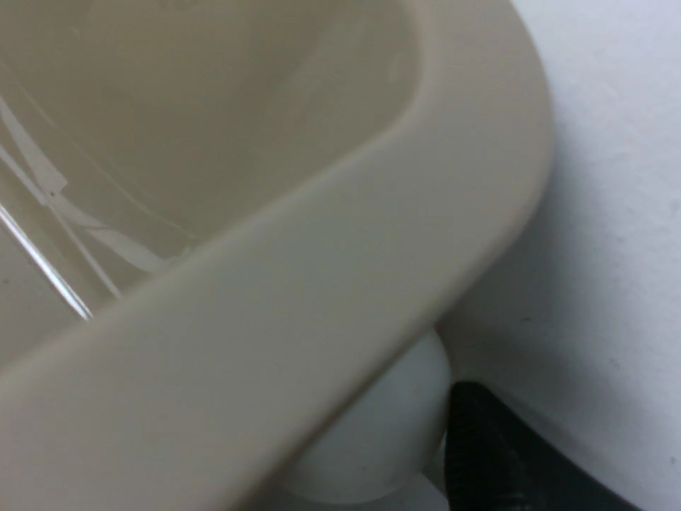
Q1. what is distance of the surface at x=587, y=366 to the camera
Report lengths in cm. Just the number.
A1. 10.1

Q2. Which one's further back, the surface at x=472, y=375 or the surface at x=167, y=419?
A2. surface at x=472, y=375

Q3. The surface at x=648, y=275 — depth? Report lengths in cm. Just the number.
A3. 8.7

